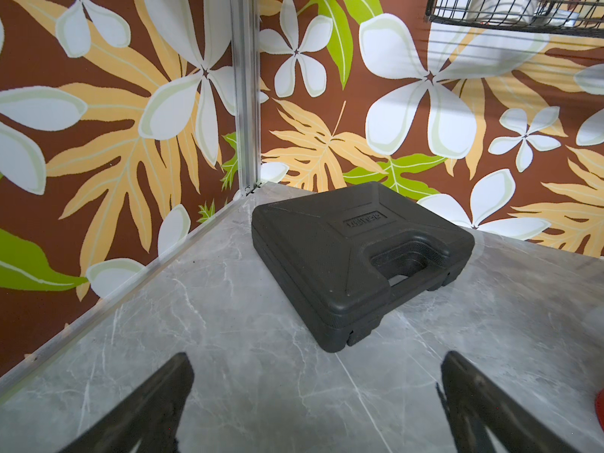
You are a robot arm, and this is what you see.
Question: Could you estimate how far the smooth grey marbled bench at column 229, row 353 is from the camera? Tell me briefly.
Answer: Close to 23.9 centimetres.

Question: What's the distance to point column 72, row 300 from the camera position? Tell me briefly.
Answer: That's 29.7 centimetres.

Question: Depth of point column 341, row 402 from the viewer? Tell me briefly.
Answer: Roughly 20.9 centimetres from the viewpoint.

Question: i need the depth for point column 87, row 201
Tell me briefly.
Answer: The camera is 28.4 centimetres from point column 87, row 201.

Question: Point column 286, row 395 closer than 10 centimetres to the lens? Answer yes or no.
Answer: No.

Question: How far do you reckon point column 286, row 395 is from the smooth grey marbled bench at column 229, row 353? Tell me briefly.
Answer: Roughly 6.4 centimetres.

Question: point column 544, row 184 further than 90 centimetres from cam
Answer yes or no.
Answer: No.

